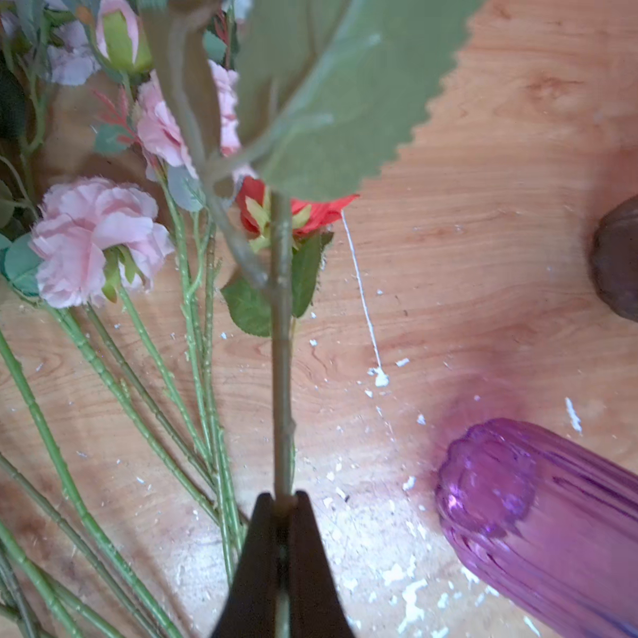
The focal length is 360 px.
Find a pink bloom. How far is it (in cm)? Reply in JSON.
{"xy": [99, 213], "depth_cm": 18.5}
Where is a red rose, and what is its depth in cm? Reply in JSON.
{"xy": [308, 218], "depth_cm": 22.1}
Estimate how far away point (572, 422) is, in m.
0.297
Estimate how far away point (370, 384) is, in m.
0.266
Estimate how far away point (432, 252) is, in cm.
28.0
